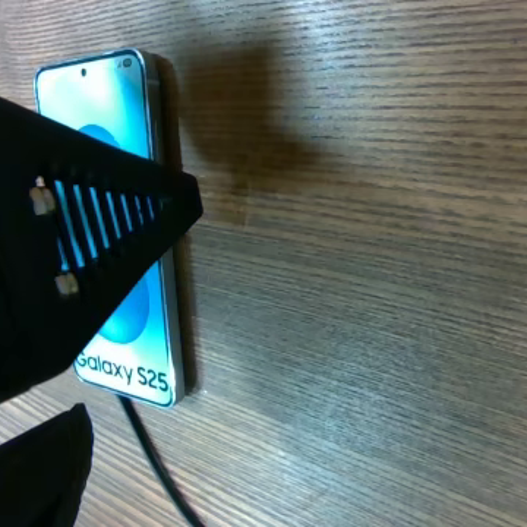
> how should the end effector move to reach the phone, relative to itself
Left 8.9 cm; up 5.6 cm; forward 12.4 cm.
